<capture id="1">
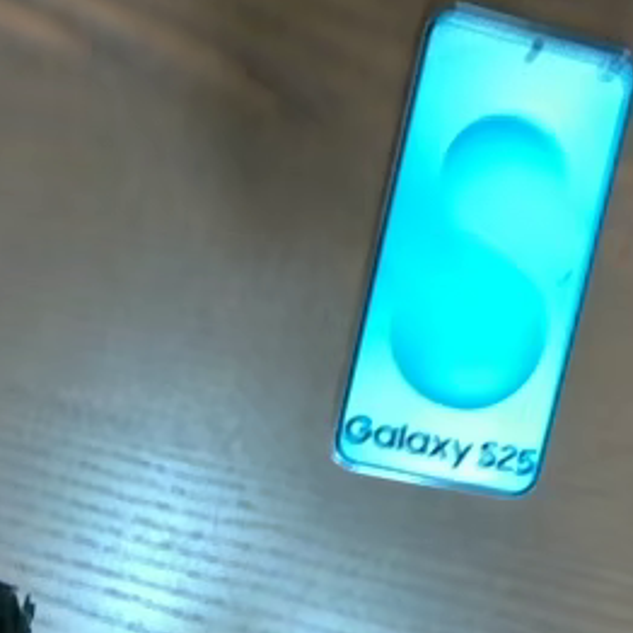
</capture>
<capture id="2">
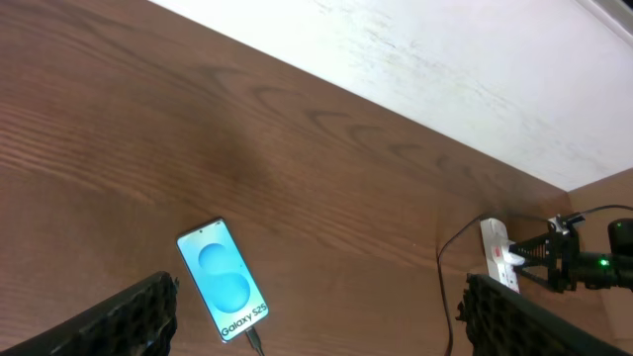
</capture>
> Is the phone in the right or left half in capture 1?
right
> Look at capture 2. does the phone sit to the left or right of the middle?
left
